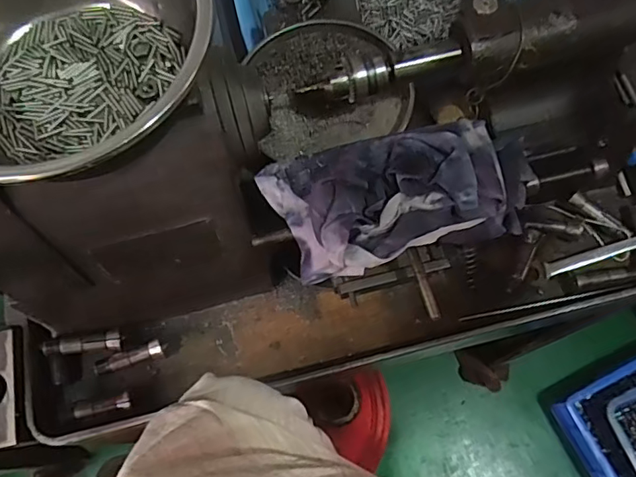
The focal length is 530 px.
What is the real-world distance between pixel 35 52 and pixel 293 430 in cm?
32.6

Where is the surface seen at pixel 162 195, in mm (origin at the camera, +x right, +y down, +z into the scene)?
(-112, -31, 380)

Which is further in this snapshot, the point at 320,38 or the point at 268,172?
the point at 320,38

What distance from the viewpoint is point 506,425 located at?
113.8cm

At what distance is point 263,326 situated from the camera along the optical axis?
561 mm

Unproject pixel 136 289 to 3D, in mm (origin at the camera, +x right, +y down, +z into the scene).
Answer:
(-167, 47, 485)

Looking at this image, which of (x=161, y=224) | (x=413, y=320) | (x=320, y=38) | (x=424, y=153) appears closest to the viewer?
(x=424, y=153)

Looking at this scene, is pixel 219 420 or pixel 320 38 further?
pixel 320 38

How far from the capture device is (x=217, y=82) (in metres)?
0.346

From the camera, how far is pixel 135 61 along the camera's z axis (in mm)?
335

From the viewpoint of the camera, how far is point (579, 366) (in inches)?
44.89

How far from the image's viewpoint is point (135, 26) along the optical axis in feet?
1.134

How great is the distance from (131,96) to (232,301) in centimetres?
29.3

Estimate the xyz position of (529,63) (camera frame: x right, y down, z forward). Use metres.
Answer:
(0.157, -0.130, 0.390)

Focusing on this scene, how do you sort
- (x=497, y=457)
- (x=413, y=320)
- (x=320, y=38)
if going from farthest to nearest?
1. (x=497, y=457)
2. (x=413, y=320)
3. (x=320, y=38)

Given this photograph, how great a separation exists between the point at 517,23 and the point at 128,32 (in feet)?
0.884

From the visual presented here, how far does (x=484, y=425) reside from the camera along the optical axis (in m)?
1.140

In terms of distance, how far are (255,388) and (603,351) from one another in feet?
3.239

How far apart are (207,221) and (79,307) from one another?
16.5 centimetres

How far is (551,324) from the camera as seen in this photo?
44.71 inches

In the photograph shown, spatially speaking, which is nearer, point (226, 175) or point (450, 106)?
point (226, 175)

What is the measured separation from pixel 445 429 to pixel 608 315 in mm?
430

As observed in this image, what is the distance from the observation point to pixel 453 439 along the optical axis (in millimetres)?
1128
